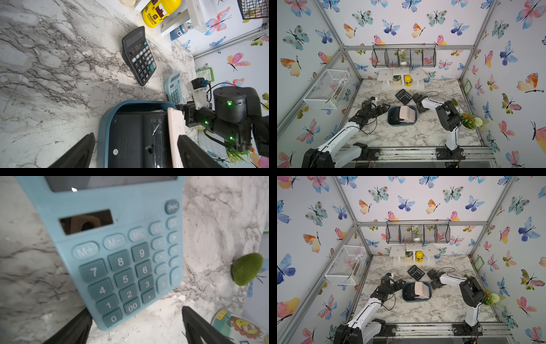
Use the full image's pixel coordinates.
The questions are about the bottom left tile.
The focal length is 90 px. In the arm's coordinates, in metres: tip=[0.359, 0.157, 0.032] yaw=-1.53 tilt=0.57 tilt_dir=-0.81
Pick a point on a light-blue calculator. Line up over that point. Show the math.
Light-blue calculator: at (116, 263)
Spot straight below the gripper: (128, 302)
Gap right in the picture ≈ -0.022 m
Gap up in the picture ≈ 0.051 m
Picture right, in the arm's axes = (cos(yaw), sin(yaw)) = (cos(-1.53), sin(-1.53)) = (0.041, -0.999)
Picture up, in the arm's axes = (-sin(yaw), cos(yaw)) = (0.999, 0.041)
Move = gap right × picture right + gap up × picture up = -0.022 × (0.041, -0.999) + 0.051 × (0.999, 0.041) = (0.050, 0.024) m
New position = tip + move = (0.359, 0.157) + (0.050, 0.024) = (0.409, 0.181) m
Distance to move = √(0.050² + 0.024²) = 0.055 m
Lined up before moving (within 0.02 m)? 0.055 ≥ 0.02, so no
